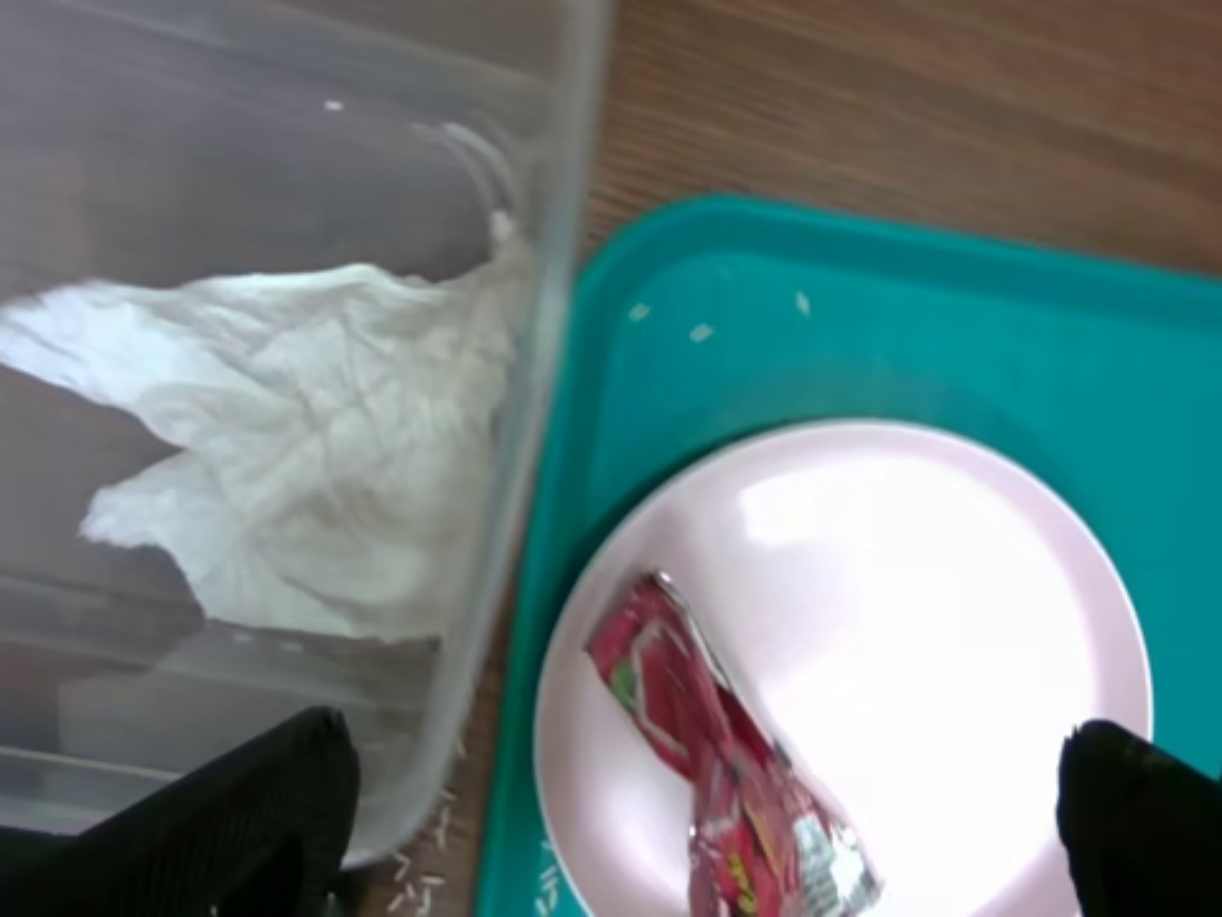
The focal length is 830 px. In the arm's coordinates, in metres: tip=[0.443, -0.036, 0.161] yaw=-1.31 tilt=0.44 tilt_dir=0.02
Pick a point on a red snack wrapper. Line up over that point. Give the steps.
Red snack wrapper: at (780, 864)
Spot straight below the gripper: (654, 557)
Offset right in the picture: about 0.037 m
Offset up in the picture: about -0.090 m
Picture right, in the arm's axes = (cos(yaw), sin(yaw)) = (cos(-1.31), sin(-1.31)) = (0.258, -0.966)
Picture up, in the arm's axes = (-sin(yaw), cos(yaw)) = (0.966, 0.258)
Move = offset right * picture right + offset up * picture up = 0.037 * (0.258, -0.966) + (-0.090) * (0.966, 0.258) = (-0.077, -0.059) m
Target = tip + move = (0.443, -0.036) + (-0.077, -0.059) = (0.366, -0.095) m
Length of the move = sqrt((-0.077)^2 + (-0.059)^2) = 0.097 m
Already lined up (within 0.02 m)? 0.097 >= 0.02, so no
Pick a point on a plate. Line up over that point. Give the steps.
Plate: at (894, 574)
Spot straight below the gripper: (654, 557)
Offset right in the picture: about 0.075 m
Offset up in the picture: about -0.007 m
Picture right, in the arm's axes = (cos(yaw), sin(yaw)) = (cos(-1.31), sin(-1.31)) = (0.258, -0.966)
Picture up, in the arm's axes = (-sin(yaw), cos(yaw)) = (0.966, 0.258)
Move = offset right * picture right + offset up * picture up = 0.075 * (0.258, -0.966) + (-0.007) * (0.966, 0.258) = (0.013, -0.074) m
Target = tip + move = (0.443, -0.036) + (0.013, -0.074) = (0.456, -0.110) m
Length of the move = sqrt(0.013^2 + (-0.074)^2) = 0.075 m
Already lined up (within 0.02 m)? 0.075 >= 0.02, so no
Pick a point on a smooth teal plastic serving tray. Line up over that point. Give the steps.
Smooth teal plastic serving tray: at (1200, 398)
Spot straight below the gripper: (654, 557)
Offset right in the picture: about 0.182 m
Offset up in the picture: about 0.051 m
Picture right, in the arm's axes = (cos(yaw), sin(yaw)) = (cos(-1.31), sin(-1.31)) = (0.258, -0.966)
Picture up, in the arm's axes = (-sin(yaw), cos(yaw)) = (0.966, 0.258)
Move = offset right * picture right + offset up * picture up = 0.182 * (0.258, -0.966) + 0.051 * (0.966, 0.258) = (0.096, -0.163) m
Target = tip + move = (0.443, -0.036) + (0.096, -0.163) = (0.539, -0.199) m
Length of the move = sqrt(0.096^2 + (-0.163)^2) = 0.189 m
Already lined up (within 0.02 m)? 0.189 >= 0.02, so no
